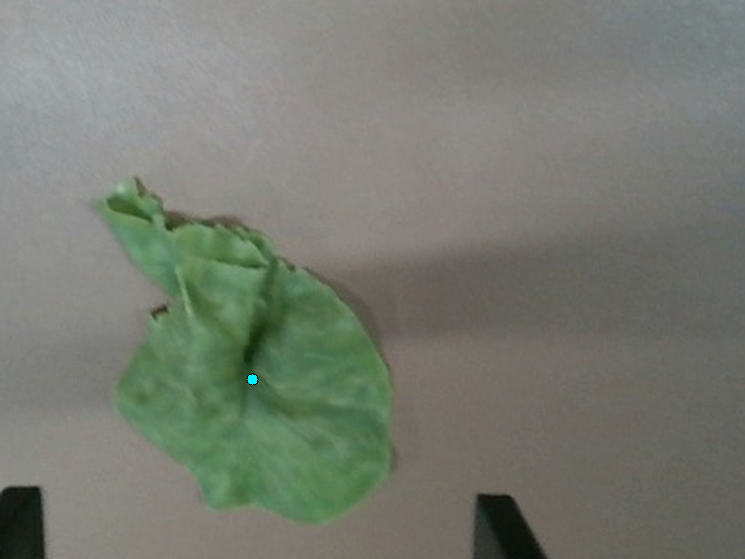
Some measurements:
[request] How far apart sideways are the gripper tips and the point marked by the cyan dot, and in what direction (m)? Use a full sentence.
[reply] The left-right offset of the point marked by the cyan dot with respect to the end effector is 0.011 meters left.
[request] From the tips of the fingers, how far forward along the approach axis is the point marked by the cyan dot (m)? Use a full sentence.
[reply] The axial distance from the jaws to the point marked by the cyan dot is 0.117 meters.
